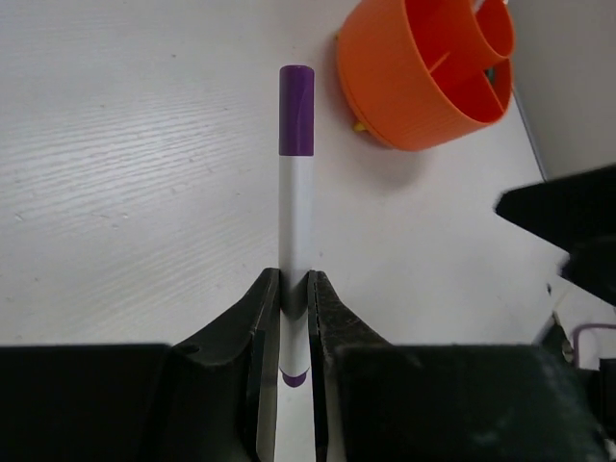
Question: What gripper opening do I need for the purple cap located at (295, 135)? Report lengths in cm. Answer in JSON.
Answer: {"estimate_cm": 1.1}

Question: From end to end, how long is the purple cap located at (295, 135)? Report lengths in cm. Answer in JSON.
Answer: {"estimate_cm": 2.8}

